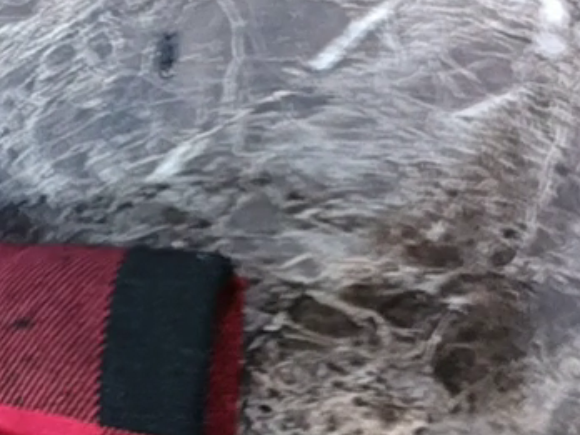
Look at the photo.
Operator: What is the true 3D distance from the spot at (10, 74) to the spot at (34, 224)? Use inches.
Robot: 1.5 inches
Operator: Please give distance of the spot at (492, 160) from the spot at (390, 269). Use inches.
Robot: 1.1 inches
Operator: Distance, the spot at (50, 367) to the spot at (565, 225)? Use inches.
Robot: 3.8 inches
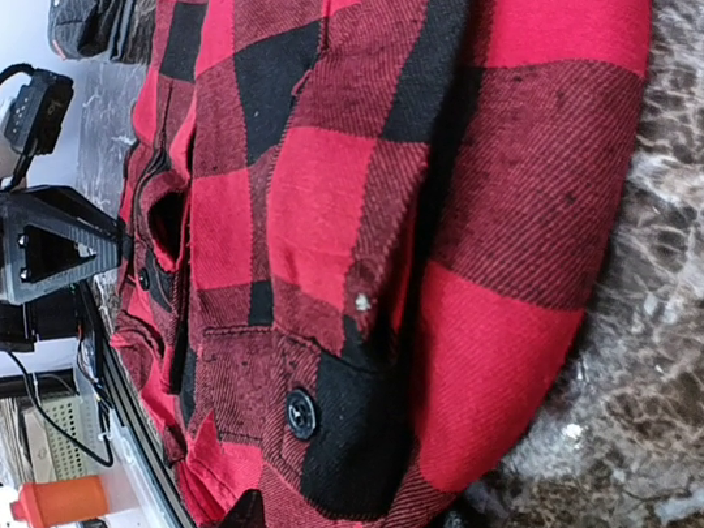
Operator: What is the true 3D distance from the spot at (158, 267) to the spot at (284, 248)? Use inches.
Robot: 4.9 inches
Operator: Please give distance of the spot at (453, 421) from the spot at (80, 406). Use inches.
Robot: 32.7 inches
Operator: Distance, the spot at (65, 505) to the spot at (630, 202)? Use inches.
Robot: 32.2 inches
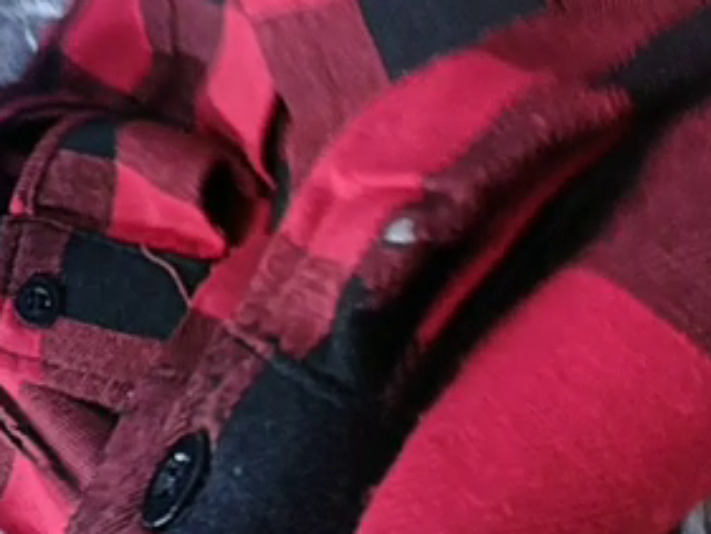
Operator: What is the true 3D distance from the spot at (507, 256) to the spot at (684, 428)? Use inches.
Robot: 1.2 inches
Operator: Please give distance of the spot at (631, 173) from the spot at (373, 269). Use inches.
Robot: 1.3 inches
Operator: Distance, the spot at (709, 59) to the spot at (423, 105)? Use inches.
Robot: 1.5 inches
